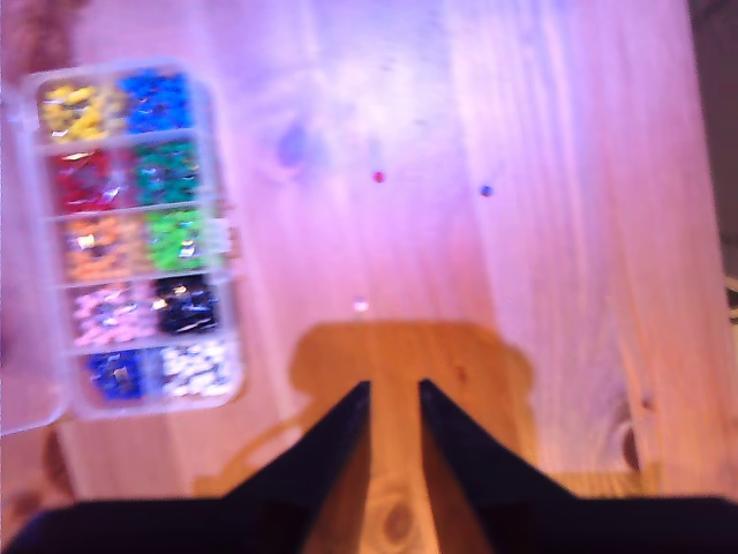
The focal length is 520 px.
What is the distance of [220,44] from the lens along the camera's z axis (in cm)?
19.7

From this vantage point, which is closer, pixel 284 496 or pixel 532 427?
pixel 284 496

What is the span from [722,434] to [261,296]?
0.621 ft

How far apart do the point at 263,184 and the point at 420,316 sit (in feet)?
0.262

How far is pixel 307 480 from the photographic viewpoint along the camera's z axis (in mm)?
85

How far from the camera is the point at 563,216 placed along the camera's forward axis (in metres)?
0.198

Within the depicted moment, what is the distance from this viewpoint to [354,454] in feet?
0.341

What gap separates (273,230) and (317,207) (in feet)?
0.064

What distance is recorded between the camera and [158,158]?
19.3cm

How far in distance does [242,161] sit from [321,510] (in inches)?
5.99

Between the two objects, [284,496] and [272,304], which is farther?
[272,304]

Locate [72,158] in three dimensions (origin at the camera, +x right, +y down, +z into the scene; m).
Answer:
(-0.112, -0.046, 0.193)

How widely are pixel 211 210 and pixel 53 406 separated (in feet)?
0.360

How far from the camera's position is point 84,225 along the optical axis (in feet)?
0.642

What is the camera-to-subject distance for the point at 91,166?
0.634 ft

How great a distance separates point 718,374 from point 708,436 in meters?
0.025

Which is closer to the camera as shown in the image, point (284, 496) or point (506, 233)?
point (284, 496)

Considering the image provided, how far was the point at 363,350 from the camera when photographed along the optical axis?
0.208 m

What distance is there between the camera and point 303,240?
0.204 metres

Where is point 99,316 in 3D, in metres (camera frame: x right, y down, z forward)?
(-0.106, 0.013, 0.200)

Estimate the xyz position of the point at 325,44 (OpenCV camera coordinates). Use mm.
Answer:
(-19, -89, 195)
